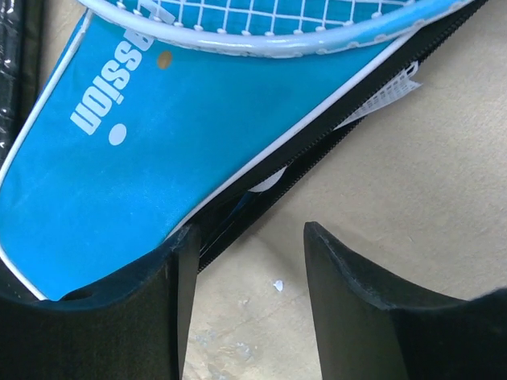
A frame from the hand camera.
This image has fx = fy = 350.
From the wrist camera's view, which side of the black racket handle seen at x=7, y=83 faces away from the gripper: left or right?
Left.
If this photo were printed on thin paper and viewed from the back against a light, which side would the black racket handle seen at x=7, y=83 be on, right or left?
Right.
